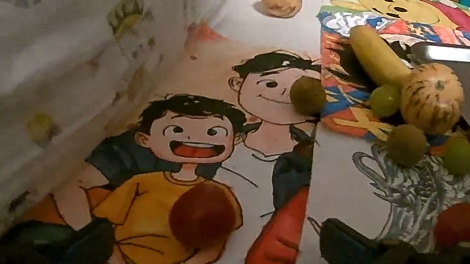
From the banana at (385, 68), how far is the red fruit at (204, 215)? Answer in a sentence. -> The Euclidean distance from the banana at (385, 68) to the red fruit at (204, 215) measures 206 mm.
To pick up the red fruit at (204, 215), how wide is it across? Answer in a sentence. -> The red fruit at (204, 215) has a width of 33 mm.
